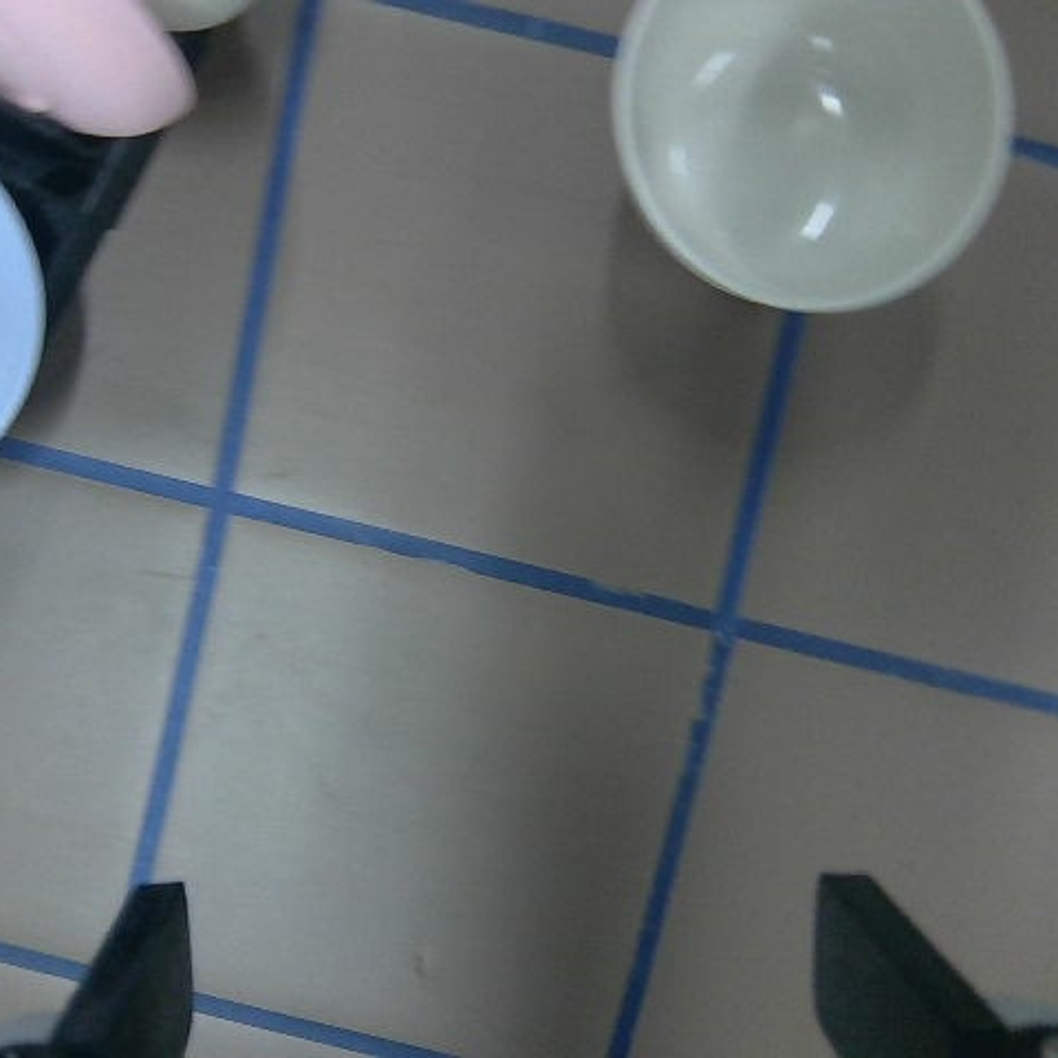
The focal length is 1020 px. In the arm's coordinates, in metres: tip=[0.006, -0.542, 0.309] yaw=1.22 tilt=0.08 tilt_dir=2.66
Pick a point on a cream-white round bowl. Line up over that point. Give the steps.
Cream-white round bowl: at (814, 148)
Where the gripper would land: (441, 629)
Error right in the picture ≈ 0.171 m
Error up in the picture ≈ 0.215 m
Picture right, in the arm's axes = (cos(yaw), sin(yaw)) = (cos(1.22), sin(1.22)) = (0.344, 0.939)
Picture up, in the arm's axes = (-sin(yaw), cos(yaw)) = (-0.939, 0.344)
Move = error right × picture right + error up × picture up = 0.171 × (0.344, 0.939) + 0.215 × (-0.939, 0.344) = (-0.143, 0.235) m
Target = tip + move = (0.006, -0.542) + (-0.143, 0.235) = (-0.137, -0.307) m
Length of the move = √((-0.143)² + 0.235²) = 0.275 m
Already lined up (within 0.02 m)? 0.275 ≥ 0.02, so no
